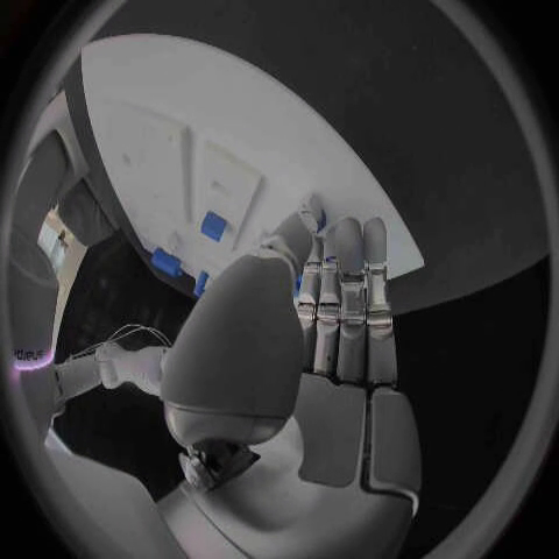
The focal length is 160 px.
Q1. Less than 2.9cm from the camera: is that where pixel (263, 108) is? (yes/no)
A1. no

Q2. Next, the distance between pixel (191, 143) and pixel (414, 256). (in cm)
A2. 21.3cm

Q3. distance camera pixel (236, 135)
(in cm)
A3. 8.6cm

Q4. More than 9cm between the camera and pixel (414, 256)? (yes/no)
A4. yes

Q5. What depth would a depth sensor at the camera report for pixel (328, 205) (cm)?
A5. 11.2cm

Q6. Find out if pixel (232, 227) is farther than 30cm from the camera
(yes/no)
A6. no

